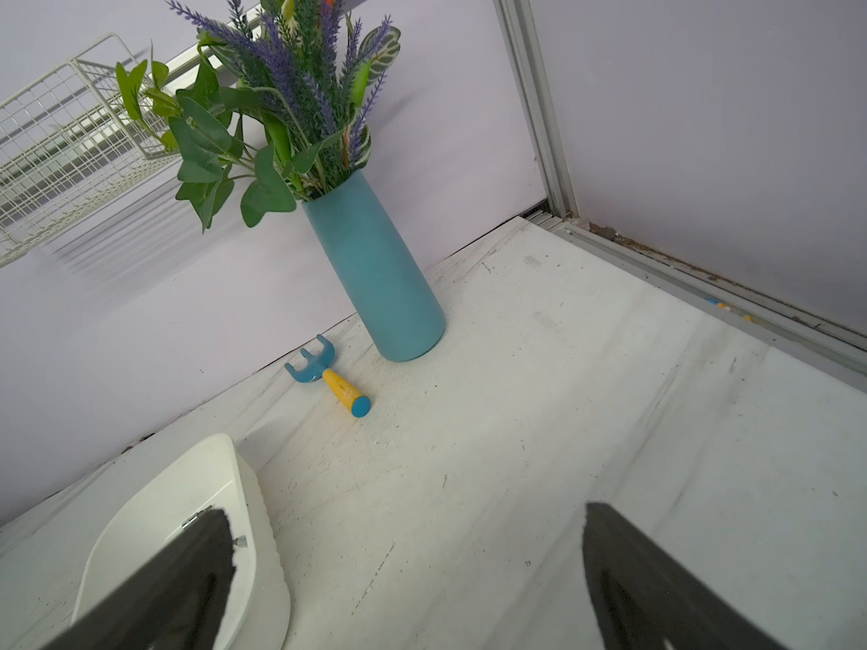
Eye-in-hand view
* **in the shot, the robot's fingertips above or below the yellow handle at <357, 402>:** below
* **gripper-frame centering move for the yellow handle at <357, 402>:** left 5.6 centimeters / down 18.3 centimeters
